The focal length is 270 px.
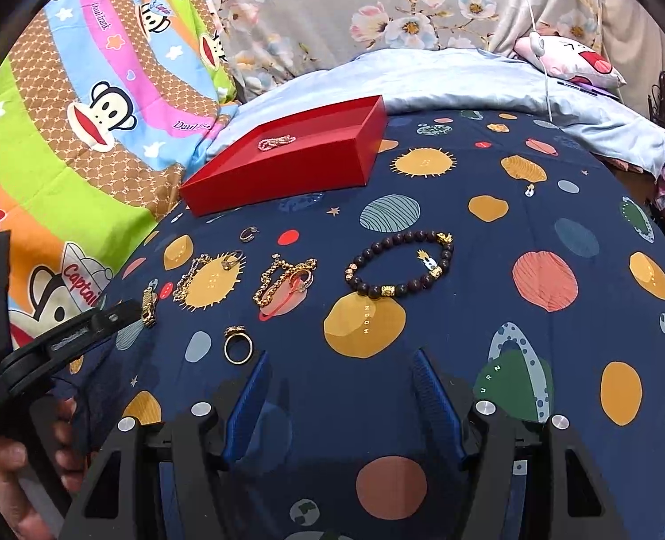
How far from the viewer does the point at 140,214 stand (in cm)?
38.6

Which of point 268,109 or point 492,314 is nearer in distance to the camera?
point 492,314

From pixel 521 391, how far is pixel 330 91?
0.72 metres

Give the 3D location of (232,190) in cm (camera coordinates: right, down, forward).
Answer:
(-11.5, -9.1, 29.1)

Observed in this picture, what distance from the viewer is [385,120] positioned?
381mm

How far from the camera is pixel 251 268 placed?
22.1 centimetres

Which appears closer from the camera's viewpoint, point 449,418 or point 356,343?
point 449,418

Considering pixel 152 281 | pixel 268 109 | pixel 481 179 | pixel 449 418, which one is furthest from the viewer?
pixel 268 109

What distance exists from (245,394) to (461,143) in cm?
33.5

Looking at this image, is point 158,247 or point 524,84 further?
point 524,84

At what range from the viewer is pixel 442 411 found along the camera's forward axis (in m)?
0.07

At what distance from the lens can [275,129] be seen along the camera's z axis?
45.8 cm

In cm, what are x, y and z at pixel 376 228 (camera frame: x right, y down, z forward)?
(3.3, -3.2, 20.8)

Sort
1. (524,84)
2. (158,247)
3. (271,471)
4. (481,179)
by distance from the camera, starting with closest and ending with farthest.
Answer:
(271,471) < (481,179) < (158,247) < (524,84)

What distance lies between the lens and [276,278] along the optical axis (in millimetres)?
202

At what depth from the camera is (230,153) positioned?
1.314 feet

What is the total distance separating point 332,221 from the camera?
0.754 ft

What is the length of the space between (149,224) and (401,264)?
0.44 m

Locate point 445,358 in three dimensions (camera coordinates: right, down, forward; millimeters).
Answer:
(55, 43, 120)

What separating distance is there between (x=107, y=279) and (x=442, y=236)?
45.2cm

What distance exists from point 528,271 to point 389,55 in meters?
1.16

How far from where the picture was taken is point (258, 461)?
0.355 ft

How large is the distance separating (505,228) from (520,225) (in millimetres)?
15
